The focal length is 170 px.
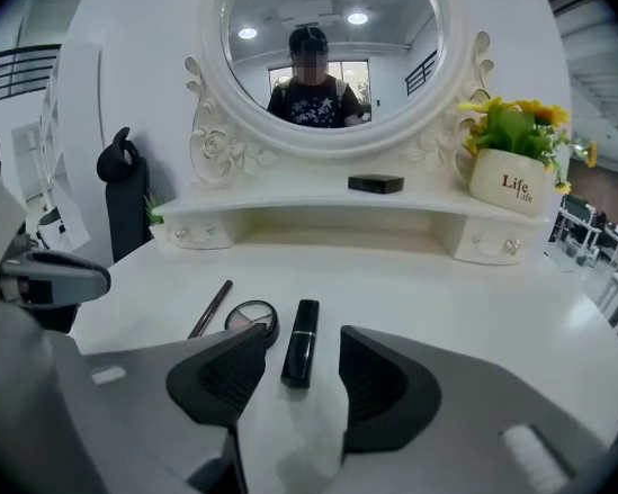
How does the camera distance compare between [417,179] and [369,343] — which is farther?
[417,179]

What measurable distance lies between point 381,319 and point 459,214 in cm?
19.4

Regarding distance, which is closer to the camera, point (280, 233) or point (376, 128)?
point (376, 128)

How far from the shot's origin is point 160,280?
8.59 inches

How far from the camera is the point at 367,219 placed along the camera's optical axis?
32.0cm

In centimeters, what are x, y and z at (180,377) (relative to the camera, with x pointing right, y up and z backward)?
(-4.0, -4.2, -3.8)

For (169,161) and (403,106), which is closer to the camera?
(403,106)

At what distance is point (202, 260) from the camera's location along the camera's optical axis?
0.871 feet

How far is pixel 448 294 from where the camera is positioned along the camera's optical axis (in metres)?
0.16

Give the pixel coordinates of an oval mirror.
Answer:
(332, 41)

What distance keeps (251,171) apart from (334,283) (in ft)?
0.91

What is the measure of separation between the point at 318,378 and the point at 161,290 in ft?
0.79

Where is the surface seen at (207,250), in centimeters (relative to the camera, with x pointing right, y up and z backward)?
(-19.3, -0.7, -29.6)

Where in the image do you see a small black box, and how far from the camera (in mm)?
(375, 185), 210 mm

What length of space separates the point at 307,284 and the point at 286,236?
13.9cm

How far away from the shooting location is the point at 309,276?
216mm

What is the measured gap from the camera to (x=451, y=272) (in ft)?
0.63

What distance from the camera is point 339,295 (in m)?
0.18

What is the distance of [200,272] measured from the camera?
0.770 ft

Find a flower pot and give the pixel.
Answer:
(510, 187)
